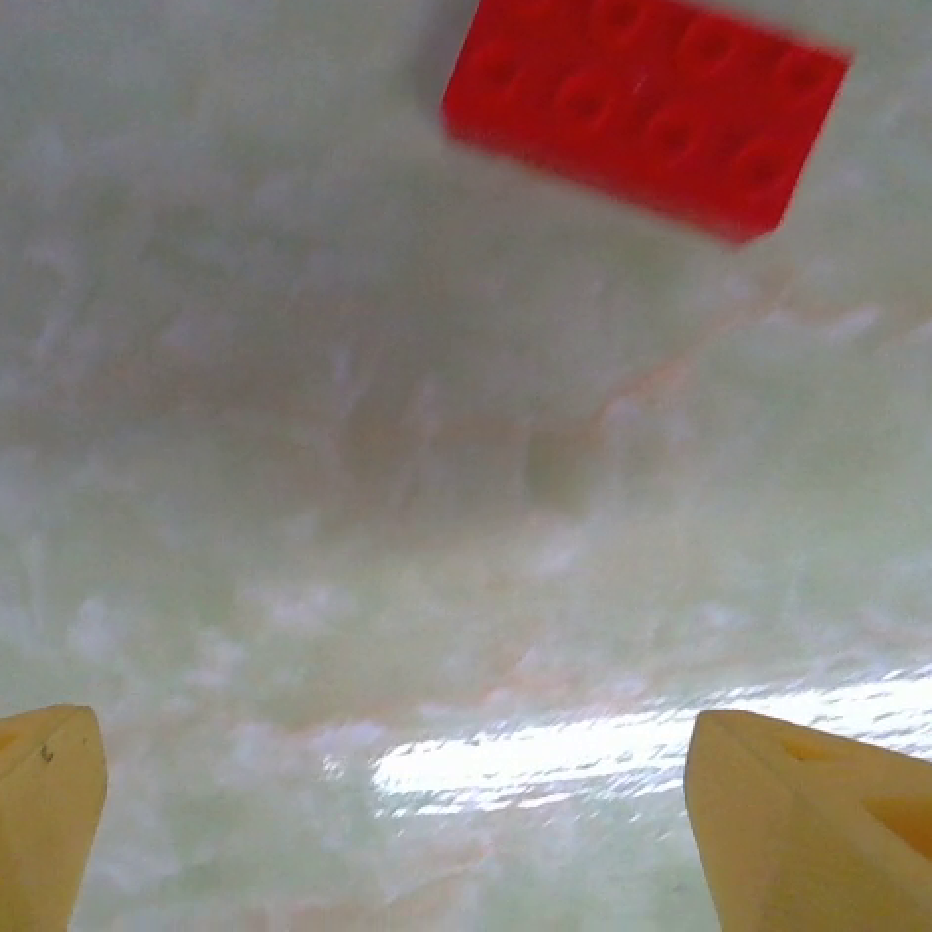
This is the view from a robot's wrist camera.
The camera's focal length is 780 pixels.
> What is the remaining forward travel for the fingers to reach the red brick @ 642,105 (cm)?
7.8 cm
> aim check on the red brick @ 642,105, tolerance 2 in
No
